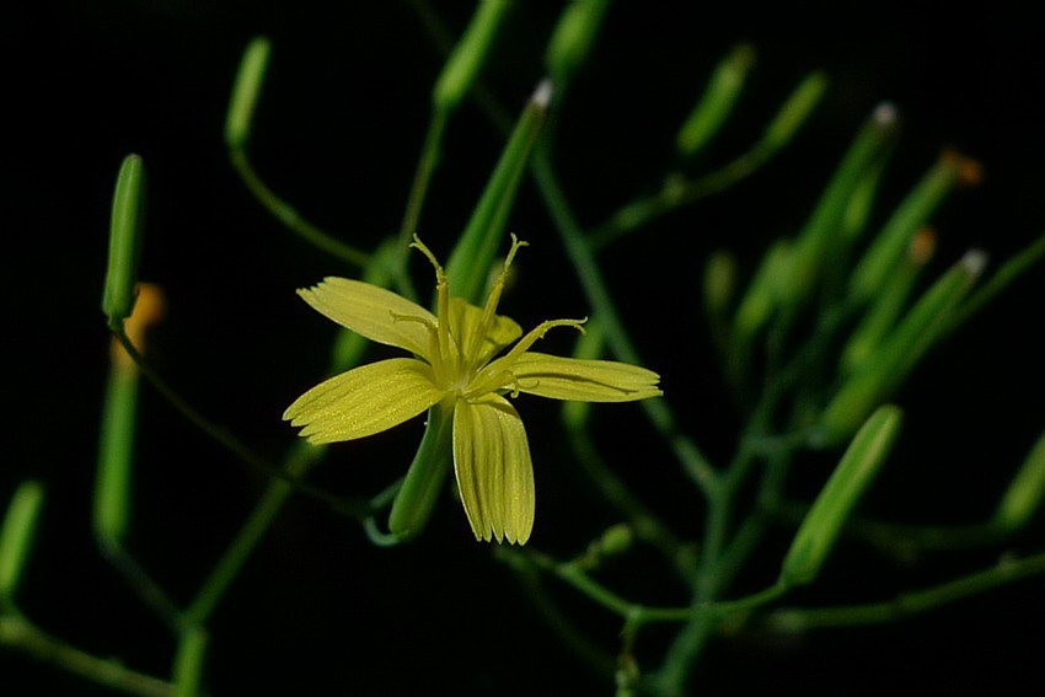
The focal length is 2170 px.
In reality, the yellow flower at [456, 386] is 1.1 centimeters wide.
